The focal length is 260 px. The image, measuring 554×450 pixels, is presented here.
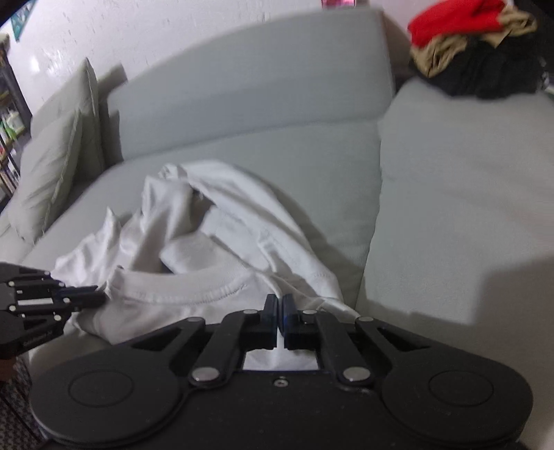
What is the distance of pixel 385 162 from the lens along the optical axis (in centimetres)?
28.2

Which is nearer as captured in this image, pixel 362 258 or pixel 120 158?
pixel 362 258

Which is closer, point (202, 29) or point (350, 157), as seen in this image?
point (350, 157)

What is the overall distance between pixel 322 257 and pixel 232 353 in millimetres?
162

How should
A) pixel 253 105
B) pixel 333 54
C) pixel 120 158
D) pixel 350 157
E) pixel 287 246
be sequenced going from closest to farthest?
pixel 287 246 < pixel 350 157 < pixel 333 54 < pixel 253 105 < pixel 120 158

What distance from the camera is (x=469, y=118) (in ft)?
0.60

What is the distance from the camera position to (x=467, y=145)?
17.0 cm

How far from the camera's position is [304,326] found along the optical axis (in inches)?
3.79

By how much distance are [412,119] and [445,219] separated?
17.4cm

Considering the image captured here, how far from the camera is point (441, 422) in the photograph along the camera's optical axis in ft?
0.11

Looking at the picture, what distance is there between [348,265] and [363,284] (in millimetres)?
25

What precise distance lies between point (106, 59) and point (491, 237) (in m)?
1.11

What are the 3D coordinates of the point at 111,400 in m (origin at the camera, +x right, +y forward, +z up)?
(-0.038, 0.039, -0.036)

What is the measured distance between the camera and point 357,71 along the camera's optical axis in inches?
15.18

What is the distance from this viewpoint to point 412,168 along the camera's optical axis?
0.22m

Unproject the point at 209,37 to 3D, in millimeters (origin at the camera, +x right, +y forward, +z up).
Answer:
(-198, 512, 547)

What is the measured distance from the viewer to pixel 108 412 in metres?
0.04
